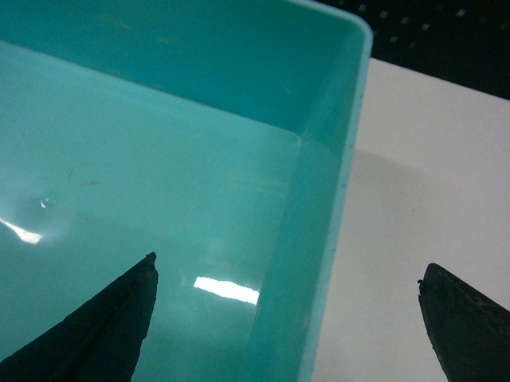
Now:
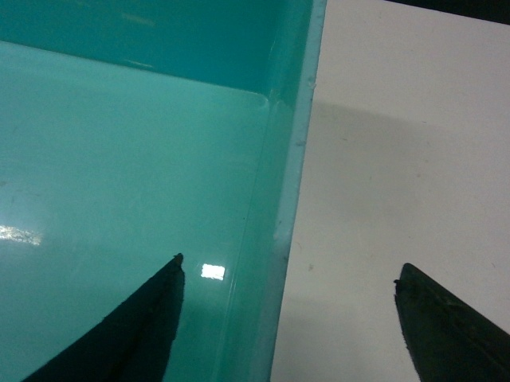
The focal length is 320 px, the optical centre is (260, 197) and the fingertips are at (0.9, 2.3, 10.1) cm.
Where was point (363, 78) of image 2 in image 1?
[376, 128]
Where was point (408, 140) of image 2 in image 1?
[407, 182]
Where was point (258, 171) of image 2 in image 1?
[290, 196]
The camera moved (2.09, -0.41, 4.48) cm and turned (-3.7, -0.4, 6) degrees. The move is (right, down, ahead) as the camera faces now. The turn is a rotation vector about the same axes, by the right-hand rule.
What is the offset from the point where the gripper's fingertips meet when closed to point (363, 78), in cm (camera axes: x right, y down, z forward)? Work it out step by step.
Same point in image 1: (376, 128)
Lens distortion: small
Without the rotation = (376, 128) rotated by (3.7, 0.4, -6) degrees = (371, 94)
Shift in y = 94 − 78 = 16 px
Pixels from centre = 94 − 197 = -103 px
Depth = (focal length × move down − pixels from centre × move ahead) / shift = (320 × (-0.41) − (-103) × 4.48) / 16 = (-131.2 − (-461.44)) / 16 = 330.24 / 16 = 20.6 cm
Right of the camera = (x − centre x) × depth / focal length = (363 − 260) × 20.6 / 320 = 6.6 cm
Down from the camera = (y − centre y) × depth / focal length = (78 − 197) × 20.6 / 320 = -7.7 cm
From the fingertips = (right, down, depth) − fingertips = (6.6, -7.7, 20.6) − (0.9, 2.3, 10.1) = (5.7, -10.0, 10.5) cm
Would the fingertips close on that exact spot? no
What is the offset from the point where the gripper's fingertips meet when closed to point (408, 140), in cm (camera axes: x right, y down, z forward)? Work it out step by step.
Same point in image 1: (407, 182)
Lens distortion: small
Without the rotation = (407, 182) rotated by (3.7, 0.4, -6) degrees = (407, 146)
Shift in y = 146 − 140 = 6 px, too small to triangulate
Estimated depth ≈ 19.6 cm
Right of the camera = (x − centre x) × depth / focal length = (408 − 260) × 19.6 / 320 = 9.1 cm
Down from the camera = (y − centre y) × depth / focal length = (140 − 197) × 19.6 / 320 = -3.5 cm
From the fingertips = (right, down, depth) − fingertips = (9.1, -3.5, 19.6) − (0.9, 2.3, 10.1) = (8.2, -5.8, 9.5) cm
Would the fingertips close on that exact spot? no
